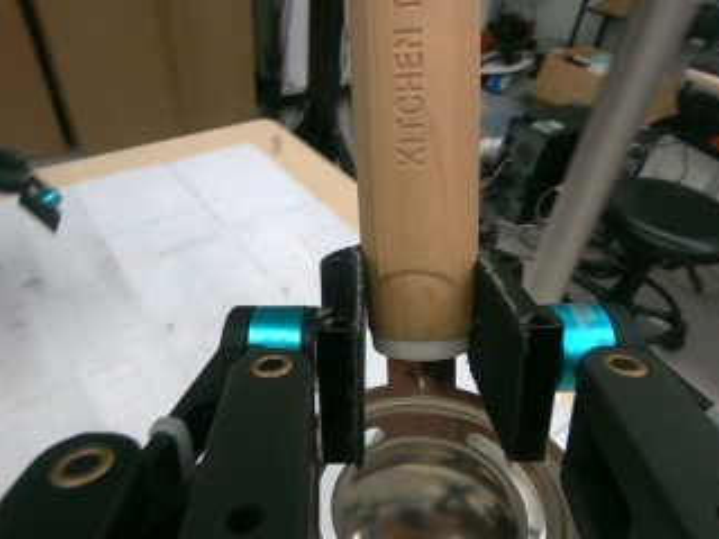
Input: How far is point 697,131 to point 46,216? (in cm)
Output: 294.3 cm
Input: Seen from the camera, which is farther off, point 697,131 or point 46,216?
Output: Point 697,131
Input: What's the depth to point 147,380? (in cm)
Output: 42.1 cm
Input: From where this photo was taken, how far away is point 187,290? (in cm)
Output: 50.8 cm
